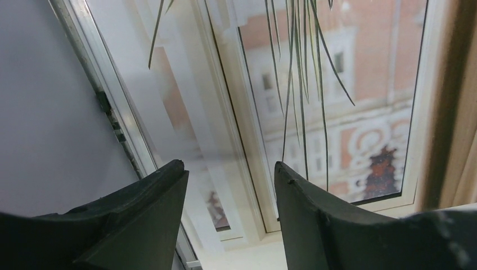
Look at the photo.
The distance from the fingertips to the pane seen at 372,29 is 113 mm.
